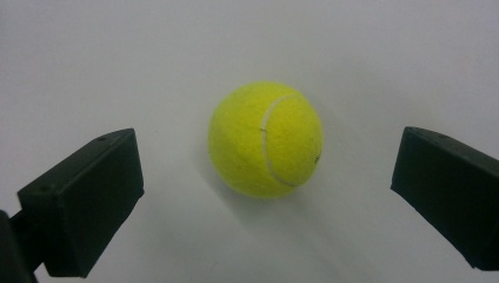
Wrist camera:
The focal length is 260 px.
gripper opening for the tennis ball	60 millimeters.
